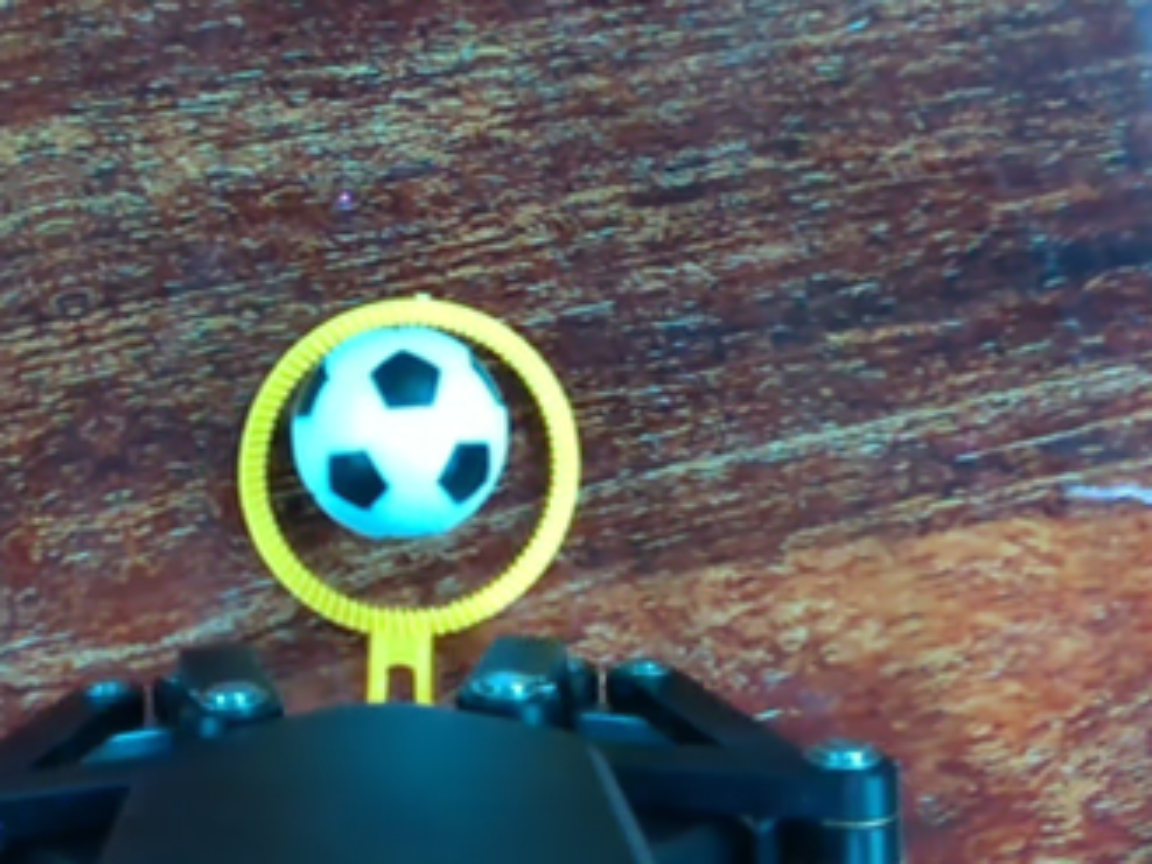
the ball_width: 3 cm
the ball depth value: 24 cm
